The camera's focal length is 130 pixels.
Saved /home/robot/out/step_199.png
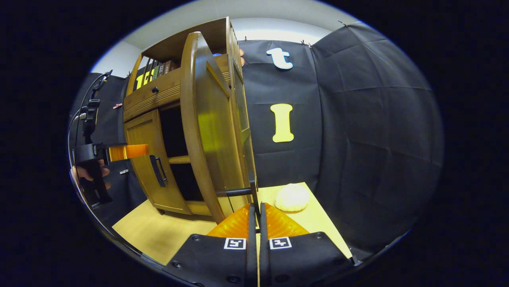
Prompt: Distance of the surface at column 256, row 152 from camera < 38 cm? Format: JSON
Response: {"value": false}

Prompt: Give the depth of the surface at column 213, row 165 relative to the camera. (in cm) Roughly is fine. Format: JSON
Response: {"value_cm": 14}

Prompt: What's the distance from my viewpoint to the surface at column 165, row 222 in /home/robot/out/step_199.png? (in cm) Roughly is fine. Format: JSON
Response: {"value_cm": 40}

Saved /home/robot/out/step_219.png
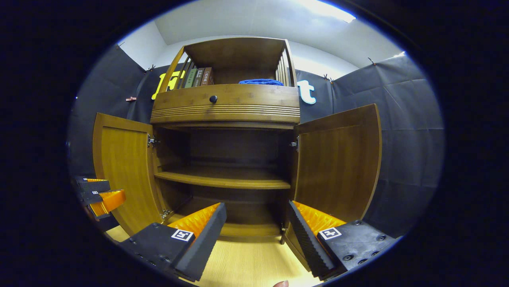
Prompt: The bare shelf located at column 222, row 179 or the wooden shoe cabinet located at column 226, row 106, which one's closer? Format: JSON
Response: {"value": "wooden shoe cabinet"}

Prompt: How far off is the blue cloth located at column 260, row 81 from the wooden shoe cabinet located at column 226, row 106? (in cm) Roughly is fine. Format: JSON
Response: {"value_cm": 23}

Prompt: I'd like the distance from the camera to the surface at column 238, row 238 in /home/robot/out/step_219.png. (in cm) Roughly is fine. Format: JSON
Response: {"value_cm": 47}

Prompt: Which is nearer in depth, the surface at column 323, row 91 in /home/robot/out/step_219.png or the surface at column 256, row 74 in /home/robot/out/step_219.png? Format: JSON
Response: {"value": "surface at column 256, row 74 in /home/robot/out/step_219.png"}

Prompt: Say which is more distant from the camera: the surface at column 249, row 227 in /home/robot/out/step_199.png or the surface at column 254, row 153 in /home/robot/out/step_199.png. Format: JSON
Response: {"value": "surface at column 254, row 153 in /home/robot/out/step_199.png"}

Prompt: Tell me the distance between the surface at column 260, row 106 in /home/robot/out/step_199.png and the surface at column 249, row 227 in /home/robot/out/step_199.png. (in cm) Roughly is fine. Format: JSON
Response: {"value_cm": 90}

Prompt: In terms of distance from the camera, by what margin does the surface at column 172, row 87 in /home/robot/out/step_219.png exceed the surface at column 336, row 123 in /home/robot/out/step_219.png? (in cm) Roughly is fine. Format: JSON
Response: {"value_cm": 53}

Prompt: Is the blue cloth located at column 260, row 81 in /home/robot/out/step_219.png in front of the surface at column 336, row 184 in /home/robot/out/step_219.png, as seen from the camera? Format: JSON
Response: {"value": false}

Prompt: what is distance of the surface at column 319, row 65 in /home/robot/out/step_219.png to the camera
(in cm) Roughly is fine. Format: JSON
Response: {"value_cm": 112}

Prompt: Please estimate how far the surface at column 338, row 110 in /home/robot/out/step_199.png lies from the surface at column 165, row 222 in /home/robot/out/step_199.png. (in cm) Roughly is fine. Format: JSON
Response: {"value_cm": 133}

